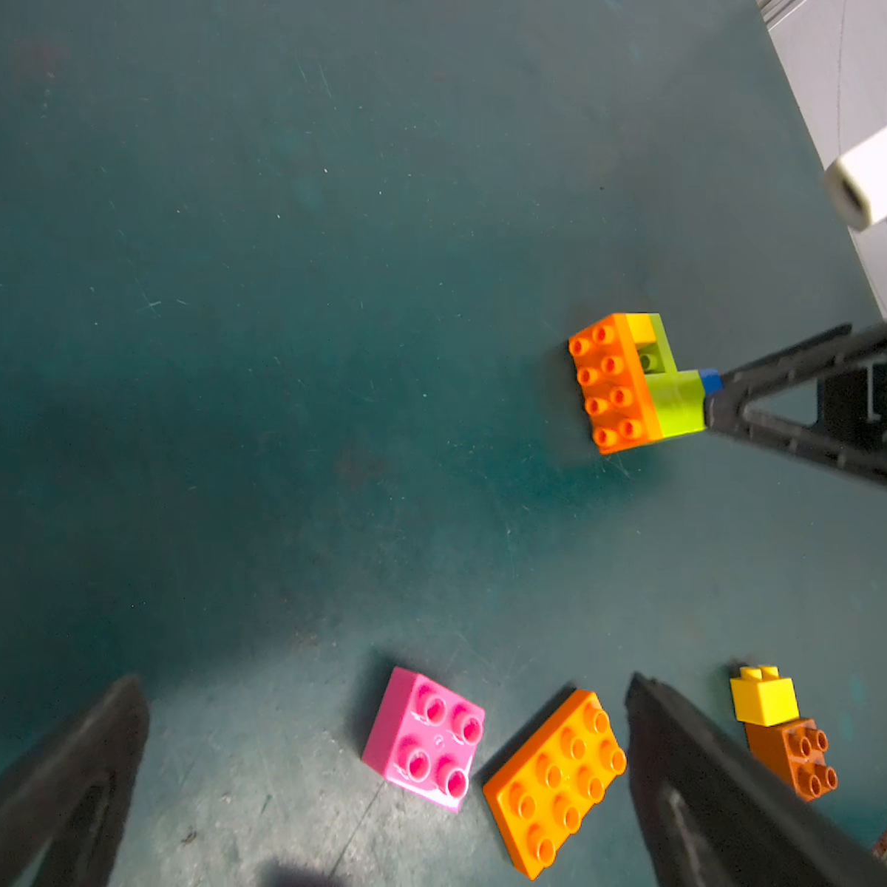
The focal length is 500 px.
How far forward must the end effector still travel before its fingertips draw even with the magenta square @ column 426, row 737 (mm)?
43 mm
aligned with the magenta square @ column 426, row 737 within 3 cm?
No
